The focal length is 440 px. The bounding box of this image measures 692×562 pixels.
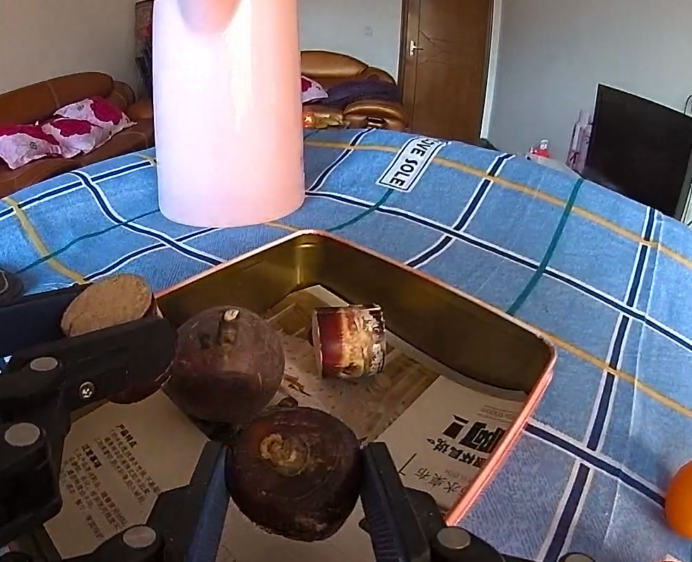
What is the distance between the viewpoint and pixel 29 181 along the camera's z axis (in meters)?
1.489

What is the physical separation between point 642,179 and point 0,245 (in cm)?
188.2

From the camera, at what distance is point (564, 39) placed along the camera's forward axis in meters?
2.306

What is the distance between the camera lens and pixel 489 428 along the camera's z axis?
0.176 metres

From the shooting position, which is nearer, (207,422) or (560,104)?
(207,422)

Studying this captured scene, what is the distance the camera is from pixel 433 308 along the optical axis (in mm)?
210

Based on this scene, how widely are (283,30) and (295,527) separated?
33.6 centimetres

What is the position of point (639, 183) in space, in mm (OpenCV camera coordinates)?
(1176, -426, 1417)

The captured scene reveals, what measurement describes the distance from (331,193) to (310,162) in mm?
66

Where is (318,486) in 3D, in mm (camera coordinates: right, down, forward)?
(-6, 51, 99)

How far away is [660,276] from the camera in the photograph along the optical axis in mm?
289

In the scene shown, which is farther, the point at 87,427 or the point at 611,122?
the point at 611,122

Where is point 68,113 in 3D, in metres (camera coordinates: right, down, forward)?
(-1.683, -1.137, 2.191)

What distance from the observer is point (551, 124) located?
2663 millimetres

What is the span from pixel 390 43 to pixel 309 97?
122.4 centimetres

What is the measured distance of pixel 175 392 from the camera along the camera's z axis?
0.158 m

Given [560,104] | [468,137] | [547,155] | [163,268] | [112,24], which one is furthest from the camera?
[468,137]

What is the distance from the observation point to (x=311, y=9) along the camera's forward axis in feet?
11.544

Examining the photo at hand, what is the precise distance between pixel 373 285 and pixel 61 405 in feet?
0.574

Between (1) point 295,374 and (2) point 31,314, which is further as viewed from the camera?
(1) point 295,374

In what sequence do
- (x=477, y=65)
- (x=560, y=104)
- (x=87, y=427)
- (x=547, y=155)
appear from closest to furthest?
(x=87, y=427) → (x=547, y=155) → (x=560, y=104) → (x=477, y=65)

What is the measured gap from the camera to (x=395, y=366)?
215 millimetres

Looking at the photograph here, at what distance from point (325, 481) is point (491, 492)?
0.094 meters
